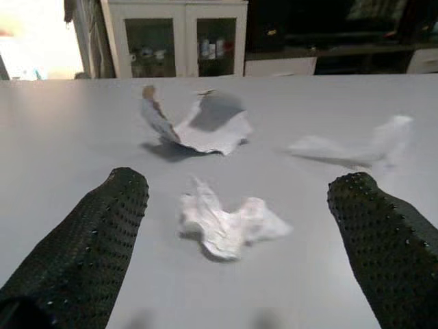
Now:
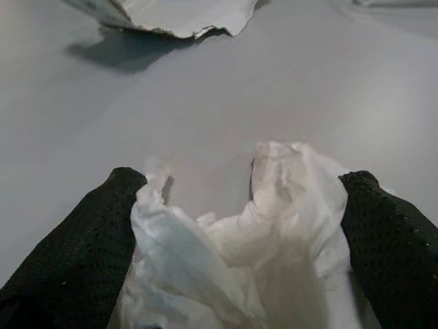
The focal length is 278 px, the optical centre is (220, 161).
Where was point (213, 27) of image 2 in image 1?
[216, 150]
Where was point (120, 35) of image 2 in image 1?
[169, 144]
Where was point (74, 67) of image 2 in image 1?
[145, 154]
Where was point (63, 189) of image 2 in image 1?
hidden
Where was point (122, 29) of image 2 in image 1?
[171, 141]
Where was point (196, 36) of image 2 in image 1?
[206, 152]
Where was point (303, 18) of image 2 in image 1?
[259, 154]
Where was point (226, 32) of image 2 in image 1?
[221, 153]
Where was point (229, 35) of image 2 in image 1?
[223, 154]
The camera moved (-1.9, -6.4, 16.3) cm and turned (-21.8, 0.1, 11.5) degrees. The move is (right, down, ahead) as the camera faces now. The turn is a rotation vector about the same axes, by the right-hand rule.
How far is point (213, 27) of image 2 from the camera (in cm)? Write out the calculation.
Same point in image 1: (216, 150)
Lens distortion: small
With the camera's turn undone = (216, 150) rotated by (21.8, -0.1, -11.5) degrees = (201, 39)
Parallax in x = 201 - 213 = -12 px
Pixels from centre = 201 - 220 = -19 px
Depth = (focal length × move right - pixels from centre × move ahead) / parallax = (278 × (-1.9) - (-19) × 16.3) / (-12) = (-528.2 - (-309.7)) / (-12) = -218.5 / (-12) = 18.2 cm
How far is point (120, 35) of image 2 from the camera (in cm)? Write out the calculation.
Same point in image 1: (169, 144)
Lens distortion: small
With the camera's turn undone = (169, 144) rotated by (21.8, -0.1, -11.5) degrees = (150, 43)
Parallax in x = 150 - 120 = 30 px
Pixels from centre = 150 - 220 = -70 px
Depth = (focal length × move right - pixels from centre × move ahead) / parallax = (278 × (-1.9) - (-70) × 16.3) / 30 = (-528.2 - (-1141)) / 30 = 612.8 / 30 = 20.4 cm
